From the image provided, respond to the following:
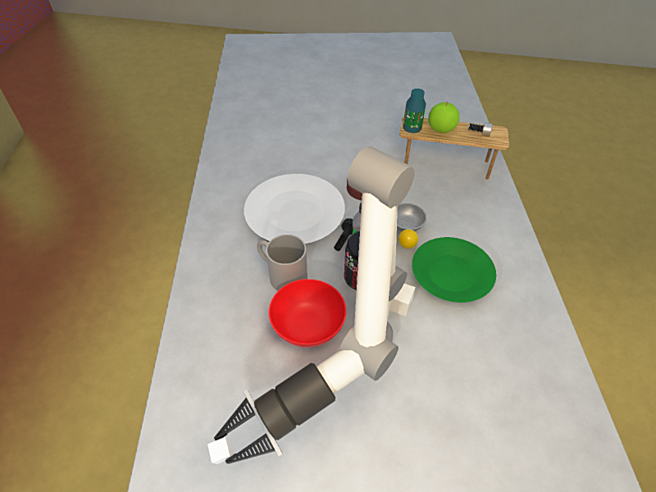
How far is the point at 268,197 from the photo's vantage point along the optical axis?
117.9 centimetres

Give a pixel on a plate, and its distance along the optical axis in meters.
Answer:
[294, 207], 1.160 meters

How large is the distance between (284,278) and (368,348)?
365 mm

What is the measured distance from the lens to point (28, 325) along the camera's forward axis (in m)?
2.05

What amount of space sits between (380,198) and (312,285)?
0.43 metres

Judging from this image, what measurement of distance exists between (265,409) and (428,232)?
2.076 feet

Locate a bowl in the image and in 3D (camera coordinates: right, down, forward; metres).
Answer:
[307, 312], at (-0.039, 0.131, 0.969)

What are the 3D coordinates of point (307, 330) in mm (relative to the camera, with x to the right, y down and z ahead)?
(-38, 160, 944)

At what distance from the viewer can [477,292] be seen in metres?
0.99

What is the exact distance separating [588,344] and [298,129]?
1486 millimetres

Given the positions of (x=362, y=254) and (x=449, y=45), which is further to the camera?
(x=449, y=45)

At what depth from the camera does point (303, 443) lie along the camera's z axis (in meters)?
0.81

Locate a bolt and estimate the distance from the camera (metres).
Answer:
(481, 129), 1.169 metres

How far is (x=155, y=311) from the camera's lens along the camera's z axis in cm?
209.7

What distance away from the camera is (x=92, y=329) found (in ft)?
6.68

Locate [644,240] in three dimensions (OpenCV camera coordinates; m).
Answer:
(1.520, -0.026, 2.376)

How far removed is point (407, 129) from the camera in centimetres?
118.5

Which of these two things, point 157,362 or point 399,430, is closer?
point 399,430

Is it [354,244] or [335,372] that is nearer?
[335,372]

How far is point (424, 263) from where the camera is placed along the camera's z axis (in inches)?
41.16
